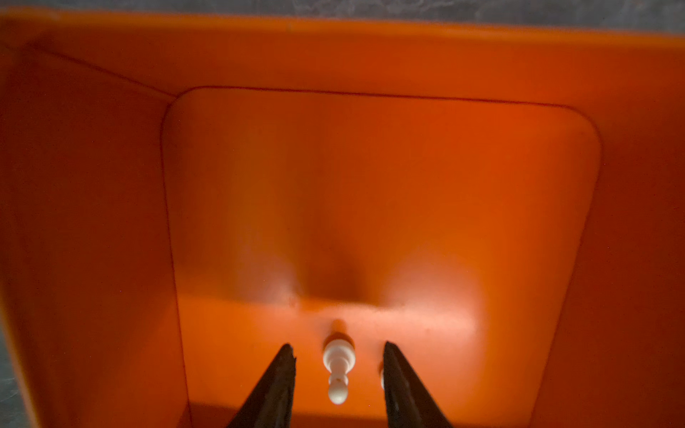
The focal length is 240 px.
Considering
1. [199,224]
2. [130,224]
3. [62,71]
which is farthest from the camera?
[199,224]

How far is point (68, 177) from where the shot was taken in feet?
0.215

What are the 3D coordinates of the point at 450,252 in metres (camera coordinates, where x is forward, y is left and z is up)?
(0.107, -0.050, -0.014)

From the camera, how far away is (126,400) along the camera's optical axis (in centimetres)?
8.8

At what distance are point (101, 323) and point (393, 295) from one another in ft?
0.355

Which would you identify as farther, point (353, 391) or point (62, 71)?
point (353, 391)

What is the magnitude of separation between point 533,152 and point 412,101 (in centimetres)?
5.3

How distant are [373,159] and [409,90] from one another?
1.06 inches

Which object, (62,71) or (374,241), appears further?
(374,241)

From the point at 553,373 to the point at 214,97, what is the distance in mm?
193

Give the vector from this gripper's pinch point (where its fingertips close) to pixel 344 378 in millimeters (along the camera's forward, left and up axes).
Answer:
(10, -3, -15)

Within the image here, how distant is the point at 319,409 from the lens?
0.129m

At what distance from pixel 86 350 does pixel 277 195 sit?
7.5cm

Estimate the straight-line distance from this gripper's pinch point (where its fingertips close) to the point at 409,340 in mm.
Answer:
43

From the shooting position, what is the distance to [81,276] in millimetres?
70

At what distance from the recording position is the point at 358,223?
10.6 centimetres

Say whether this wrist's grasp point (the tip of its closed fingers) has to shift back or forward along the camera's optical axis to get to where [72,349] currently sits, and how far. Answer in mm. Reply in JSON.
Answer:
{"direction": "back", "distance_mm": 26}

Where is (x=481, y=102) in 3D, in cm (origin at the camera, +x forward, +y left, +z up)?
(9.4, -5.5, 4.3)

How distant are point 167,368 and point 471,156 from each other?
16.2cm

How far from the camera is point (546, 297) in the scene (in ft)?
0.366

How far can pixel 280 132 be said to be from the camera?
0.322 feet

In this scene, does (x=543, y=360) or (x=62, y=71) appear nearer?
(x=62, y=71)

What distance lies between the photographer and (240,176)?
10.3cm

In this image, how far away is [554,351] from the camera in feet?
0.379

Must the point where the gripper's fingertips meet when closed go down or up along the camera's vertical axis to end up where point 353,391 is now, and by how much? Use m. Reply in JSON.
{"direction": "down", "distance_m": 0.034}

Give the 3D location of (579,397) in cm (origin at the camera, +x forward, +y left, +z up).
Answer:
(10.2, -10.3, -7.2)

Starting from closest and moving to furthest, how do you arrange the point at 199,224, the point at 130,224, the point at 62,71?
the point at 62,71 < the point at 130,224 < the point at 199,224
